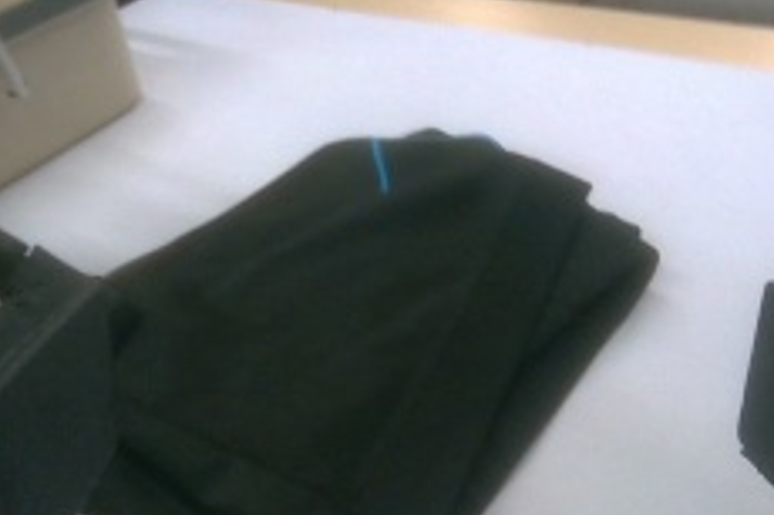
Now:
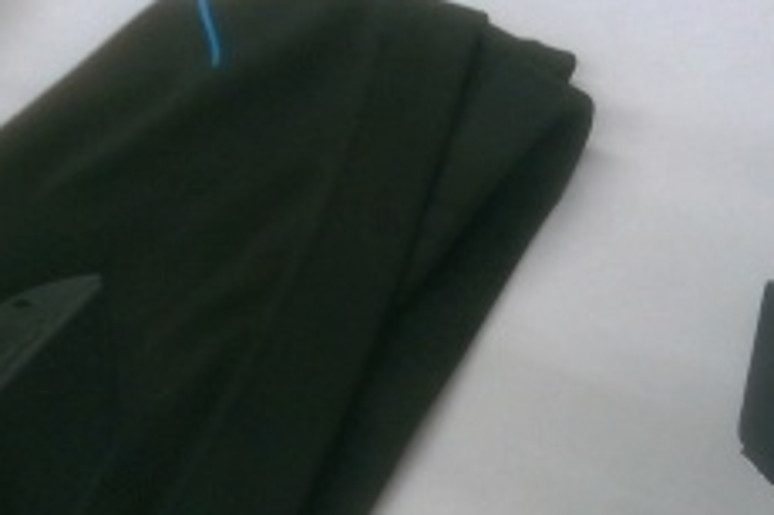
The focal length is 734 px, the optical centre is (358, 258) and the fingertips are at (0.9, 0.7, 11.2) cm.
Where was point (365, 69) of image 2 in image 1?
[505, 207]
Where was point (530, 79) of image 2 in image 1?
[618, 232]
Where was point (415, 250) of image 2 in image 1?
[537, 328]
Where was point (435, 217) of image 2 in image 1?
[552, 309]
